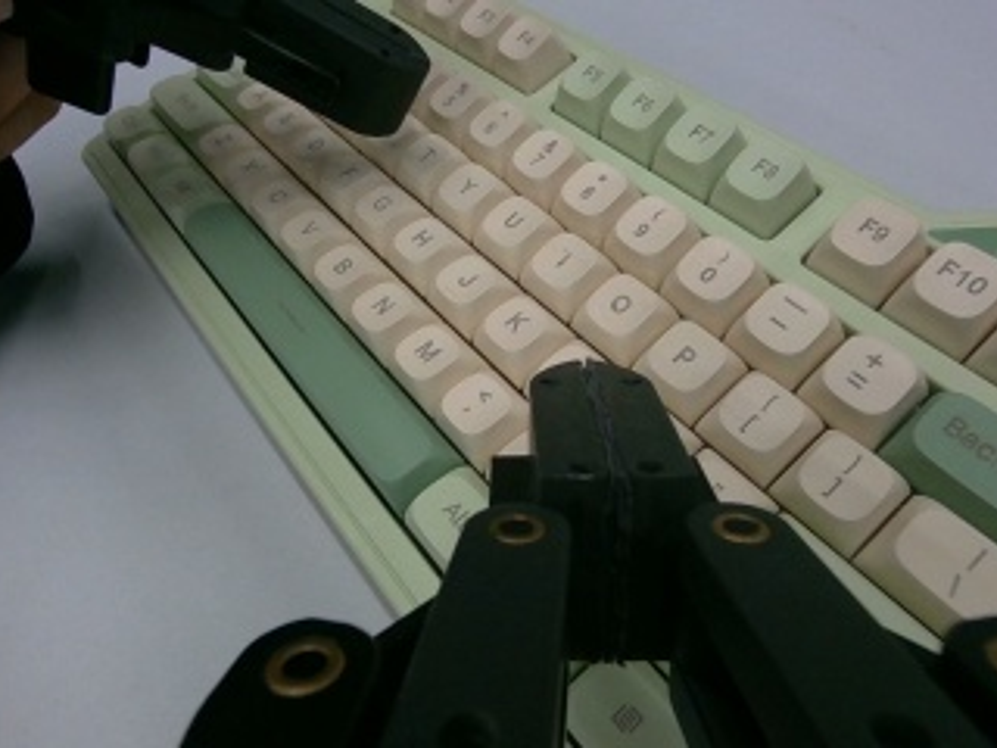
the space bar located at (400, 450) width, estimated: 1.6 cm
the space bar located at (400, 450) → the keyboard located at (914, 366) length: 10.2 cm
